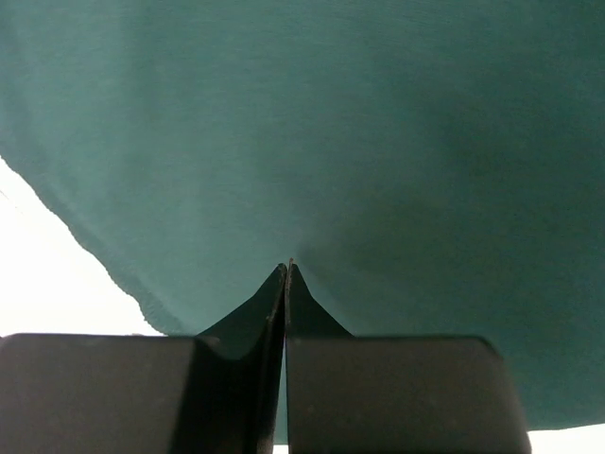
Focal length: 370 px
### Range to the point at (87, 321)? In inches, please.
about 14.7 inches

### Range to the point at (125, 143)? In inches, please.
about 6.8 inches

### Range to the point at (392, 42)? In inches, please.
about 3.7 inches

